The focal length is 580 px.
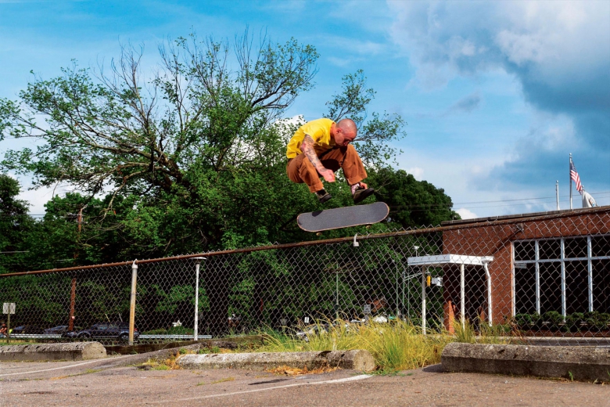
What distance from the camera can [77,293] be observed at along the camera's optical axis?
439 inches

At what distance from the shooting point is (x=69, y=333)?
12906mm

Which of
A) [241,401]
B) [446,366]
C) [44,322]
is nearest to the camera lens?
[241,401]

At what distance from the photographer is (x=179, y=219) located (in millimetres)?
22297

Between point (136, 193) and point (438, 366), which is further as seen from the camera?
point (136, 193)

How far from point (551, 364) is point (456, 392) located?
0.88m

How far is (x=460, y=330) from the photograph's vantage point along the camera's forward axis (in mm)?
5328

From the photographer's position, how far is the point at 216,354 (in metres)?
6.31

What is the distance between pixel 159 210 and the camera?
75.5ft

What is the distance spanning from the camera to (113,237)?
24.5 m

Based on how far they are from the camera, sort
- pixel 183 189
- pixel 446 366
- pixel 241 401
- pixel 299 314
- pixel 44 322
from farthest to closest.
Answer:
1. pixel 183 189
2. pixel 44 322
3. pixel 299 314
4. pixel 446 366
5. pixel 241 401

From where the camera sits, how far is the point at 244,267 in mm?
10594

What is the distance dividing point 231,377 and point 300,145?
90.2 inches

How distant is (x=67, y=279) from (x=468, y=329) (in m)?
7.66

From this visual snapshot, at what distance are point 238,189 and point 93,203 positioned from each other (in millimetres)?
8340

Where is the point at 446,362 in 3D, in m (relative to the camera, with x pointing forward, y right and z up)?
(4.77, 1.15, -1.30)

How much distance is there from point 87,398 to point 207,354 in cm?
192

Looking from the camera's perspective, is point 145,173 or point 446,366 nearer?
point 446,366

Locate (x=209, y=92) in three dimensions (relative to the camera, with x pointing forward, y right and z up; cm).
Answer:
(2559, -420, 485)

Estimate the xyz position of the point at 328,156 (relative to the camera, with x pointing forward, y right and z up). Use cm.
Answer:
(590, 24, 48)

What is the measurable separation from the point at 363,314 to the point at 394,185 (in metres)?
36.7

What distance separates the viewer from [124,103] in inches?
976

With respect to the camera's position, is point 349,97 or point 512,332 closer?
point 512,332
